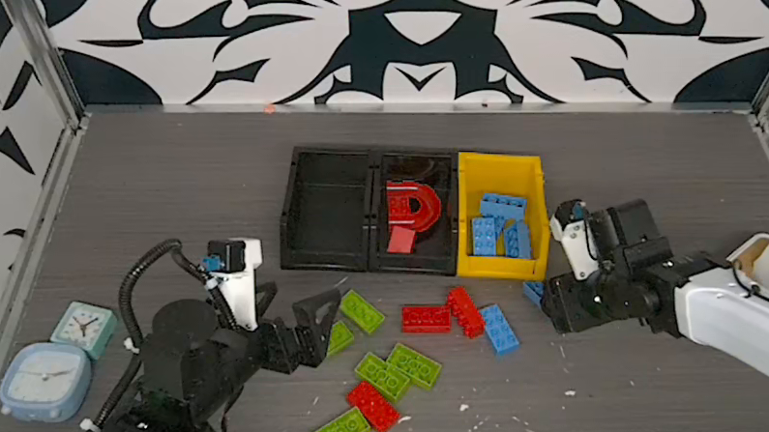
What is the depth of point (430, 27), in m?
1.17
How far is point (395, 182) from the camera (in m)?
1.11
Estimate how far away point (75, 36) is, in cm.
116.6
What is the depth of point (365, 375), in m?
0.92
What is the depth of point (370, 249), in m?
1.00
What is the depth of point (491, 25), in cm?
117.1
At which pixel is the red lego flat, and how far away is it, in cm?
(417, 319), 97.9 cm
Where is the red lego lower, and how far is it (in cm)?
(382, 416), 88.8 cm
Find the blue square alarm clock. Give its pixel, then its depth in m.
(40, 382), 0.898 m
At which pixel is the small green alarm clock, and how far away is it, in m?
(90, 327), 0.957 m
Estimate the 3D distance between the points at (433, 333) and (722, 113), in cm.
68.1
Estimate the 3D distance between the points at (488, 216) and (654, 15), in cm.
43.9
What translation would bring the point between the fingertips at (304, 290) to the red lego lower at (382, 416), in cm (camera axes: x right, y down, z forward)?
8.9, 16.0, 5.5
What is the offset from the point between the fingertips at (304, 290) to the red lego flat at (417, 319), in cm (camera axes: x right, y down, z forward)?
13.5, 5.9, 14.6
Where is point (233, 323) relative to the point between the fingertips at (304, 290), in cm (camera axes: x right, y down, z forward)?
-6.2, 2.1, -8.7
